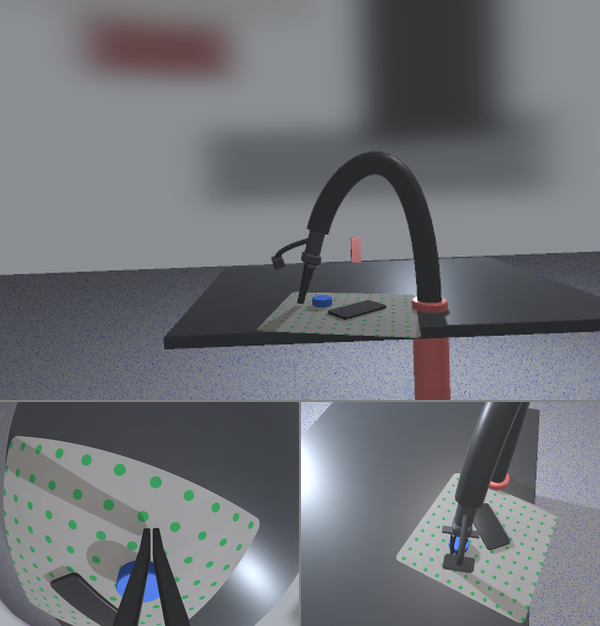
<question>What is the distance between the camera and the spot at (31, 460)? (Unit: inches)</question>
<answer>3.6 inches</answer>
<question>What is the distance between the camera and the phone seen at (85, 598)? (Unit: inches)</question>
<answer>5.5 inches</answer>
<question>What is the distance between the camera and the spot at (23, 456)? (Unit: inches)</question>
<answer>3.5 inches</answer>
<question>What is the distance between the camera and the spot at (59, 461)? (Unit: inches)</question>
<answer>3.8 inches</answer>
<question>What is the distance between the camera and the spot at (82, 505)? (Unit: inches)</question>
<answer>4.4 inches</answer>
